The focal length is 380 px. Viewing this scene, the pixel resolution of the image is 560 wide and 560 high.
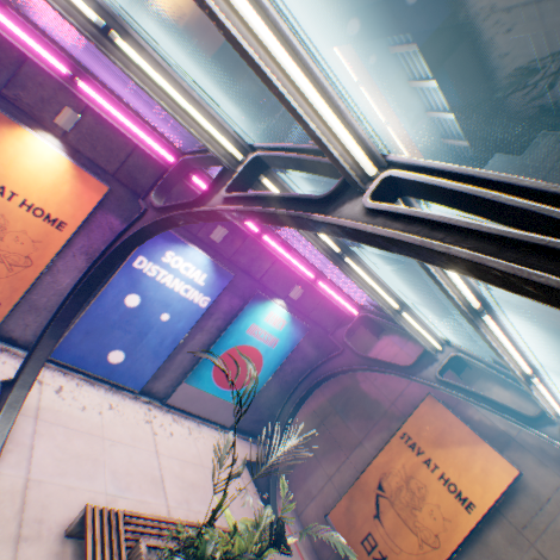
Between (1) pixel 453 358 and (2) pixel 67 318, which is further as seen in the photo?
(1) pixel 453 358

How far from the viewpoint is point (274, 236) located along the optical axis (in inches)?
392

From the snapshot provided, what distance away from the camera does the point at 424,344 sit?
9294mm

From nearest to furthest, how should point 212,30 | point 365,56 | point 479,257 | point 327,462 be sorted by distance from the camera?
point 479,257 < point 327,462 < point 365,56 < point 212,30

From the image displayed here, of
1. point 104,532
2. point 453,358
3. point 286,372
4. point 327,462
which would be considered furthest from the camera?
point 286,372

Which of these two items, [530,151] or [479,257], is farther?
[530,151]

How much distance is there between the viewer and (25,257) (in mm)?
8560

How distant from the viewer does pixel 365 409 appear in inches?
481

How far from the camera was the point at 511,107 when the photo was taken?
471 inches

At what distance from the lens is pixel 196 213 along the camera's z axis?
590 cm

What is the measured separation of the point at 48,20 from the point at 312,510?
13.8 metres

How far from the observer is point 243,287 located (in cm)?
1137

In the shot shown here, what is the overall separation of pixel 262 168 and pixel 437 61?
9.90 meters

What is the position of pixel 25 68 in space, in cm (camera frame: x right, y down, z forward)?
(-487, -407, 732)

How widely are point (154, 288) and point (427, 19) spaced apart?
1001 centimetres

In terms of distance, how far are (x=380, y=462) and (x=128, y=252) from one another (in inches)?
324

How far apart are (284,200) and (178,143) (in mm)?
5835

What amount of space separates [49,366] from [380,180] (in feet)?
32.1

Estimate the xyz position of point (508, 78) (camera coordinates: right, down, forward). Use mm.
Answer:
(7075, -6277, 11408)

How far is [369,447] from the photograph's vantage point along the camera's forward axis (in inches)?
453

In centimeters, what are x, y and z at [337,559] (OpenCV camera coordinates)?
(158, 754, 1055)

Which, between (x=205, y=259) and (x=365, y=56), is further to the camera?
(x=365, y=56)

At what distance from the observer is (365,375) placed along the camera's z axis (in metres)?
12.8
